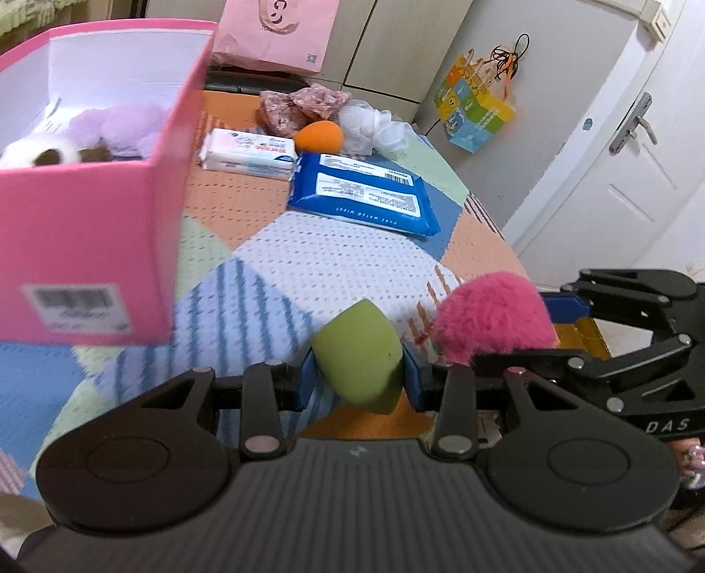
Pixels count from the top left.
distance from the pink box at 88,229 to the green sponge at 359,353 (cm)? 11.0 cm.
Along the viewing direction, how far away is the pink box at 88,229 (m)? 0.078 m.
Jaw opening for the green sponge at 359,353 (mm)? 35 mm.
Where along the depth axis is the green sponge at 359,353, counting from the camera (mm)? 128 mm.
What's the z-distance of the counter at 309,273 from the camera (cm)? 21.9 cm.
